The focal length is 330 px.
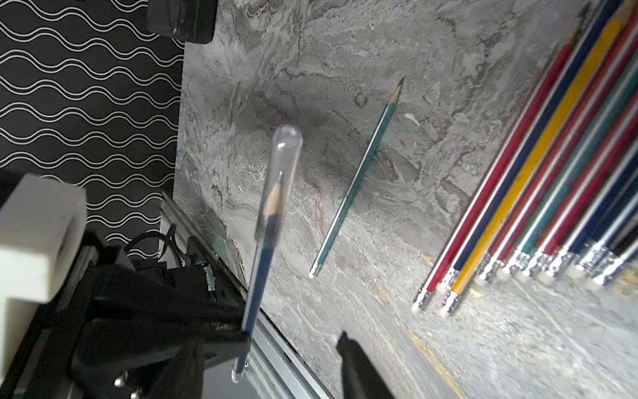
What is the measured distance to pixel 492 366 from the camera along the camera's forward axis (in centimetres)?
21.4

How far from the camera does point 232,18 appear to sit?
0.437 metres

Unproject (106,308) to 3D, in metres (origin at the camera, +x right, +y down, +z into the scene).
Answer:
(-0.103, 0.049, 0.151)

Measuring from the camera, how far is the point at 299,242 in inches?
13.52

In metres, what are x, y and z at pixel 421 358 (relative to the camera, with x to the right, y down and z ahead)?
(0.068, 0.101, 0.248)

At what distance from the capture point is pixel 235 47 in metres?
0.430

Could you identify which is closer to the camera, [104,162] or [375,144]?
[375,144]

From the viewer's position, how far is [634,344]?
0.169 m

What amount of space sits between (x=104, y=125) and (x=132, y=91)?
8.4 cm

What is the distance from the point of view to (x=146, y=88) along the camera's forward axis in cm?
62.0

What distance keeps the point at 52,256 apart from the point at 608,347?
0.772 feet

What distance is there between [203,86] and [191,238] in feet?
0.791

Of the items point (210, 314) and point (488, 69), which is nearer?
point (210, 314)

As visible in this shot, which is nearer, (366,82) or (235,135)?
(366,82)

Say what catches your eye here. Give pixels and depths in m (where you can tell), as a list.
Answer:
- teal pencil [355, 184]: 0.280 m
- blue pencil [261, 263]
- clear protective cover [281, 169]

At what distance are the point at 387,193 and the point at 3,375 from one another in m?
0.236

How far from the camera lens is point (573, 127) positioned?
0.174m

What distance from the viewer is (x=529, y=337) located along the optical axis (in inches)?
7.82
